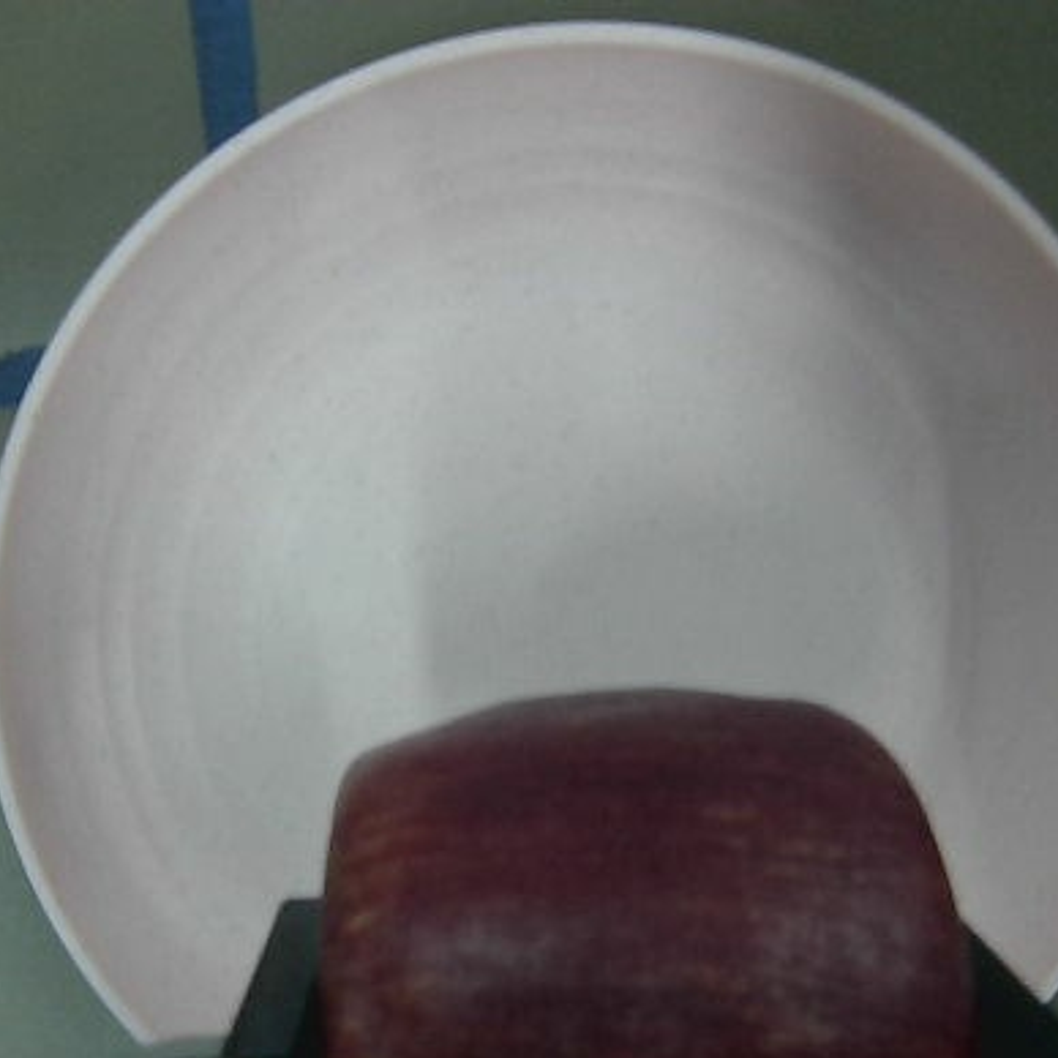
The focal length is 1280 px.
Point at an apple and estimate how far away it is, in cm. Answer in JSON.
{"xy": [653, 996], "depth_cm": 11.8}
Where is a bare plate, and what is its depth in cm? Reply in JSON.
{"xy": [584, 410], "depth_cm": 21.8}
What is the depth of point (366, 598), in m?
0.224
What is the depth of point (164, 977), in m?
0.222
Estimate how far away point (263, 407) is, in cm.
21.4
